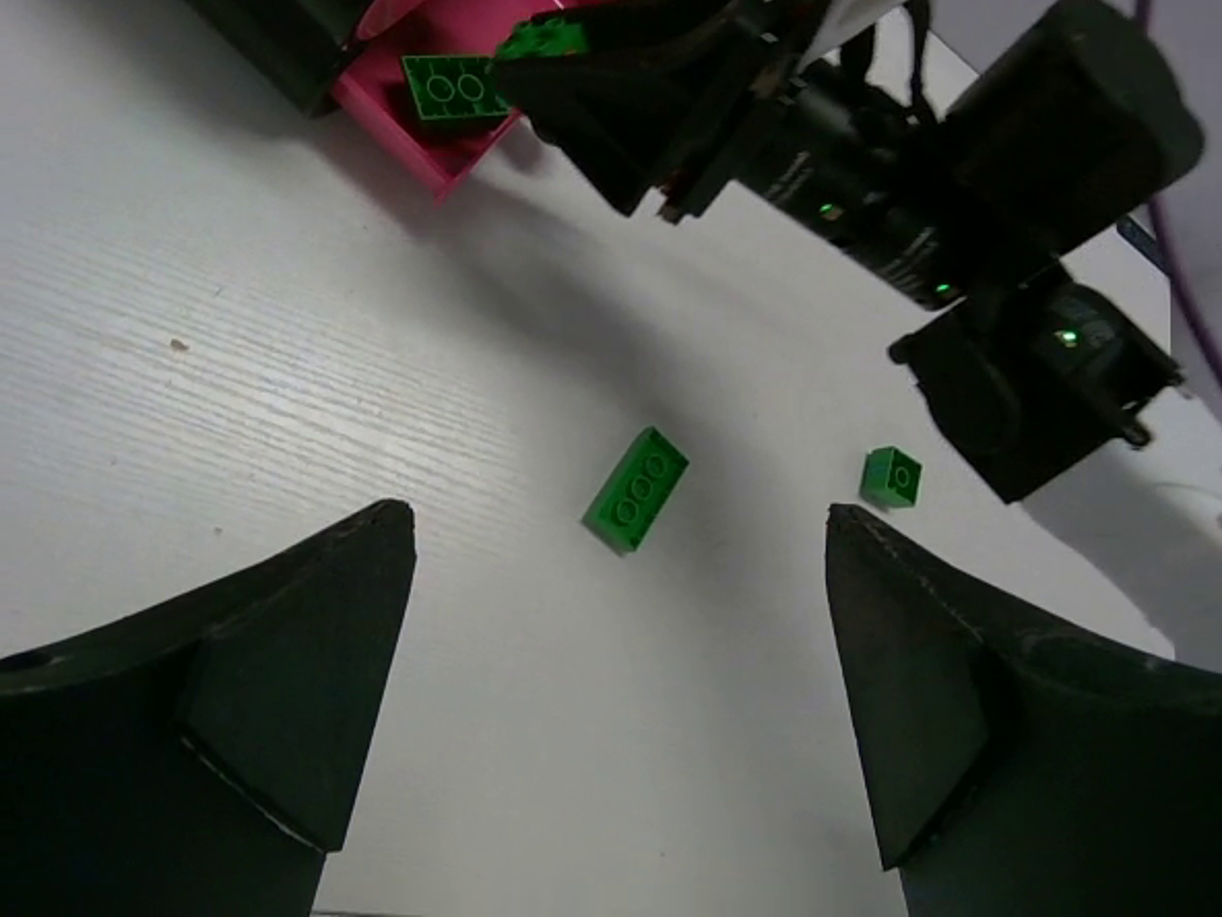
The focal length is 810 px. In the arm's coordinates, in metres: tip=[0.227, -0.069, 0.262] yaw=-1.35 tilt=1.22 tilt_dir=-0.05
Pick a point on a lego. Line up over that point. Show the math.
Lego: pixel (622, 515)
Spot straight below the gripper: (293, 581)
Gap right in the picture ≈ 0.160 m
Gap up in the picture ≈ 0.041 m
Picture right, in the arm's axes = (cos(yaw), sin(yaw)) = (cos(-1.35), sin(-1.35)) = (0.219, -0.976)
Picture up, in the arm's axes = (-sin(yaw), cos(yaw)) = (0.976, 0.219)
Move = gap right × picture right + gap up × picture up = 0.160 × (0.219, -0.976) + 0.041 × (0.976, 0.219) = (0.075, -0.147) m
New position = tip + move = (0.227, -0.069) + (0.075, -0.147) = (0.302, -0.216) m
Distance to move = √(0.075² + (-0.147)²) = 0.165 m
Lined up before the move (within 0.02 m)? 0.165 ≥ 0.02, so no
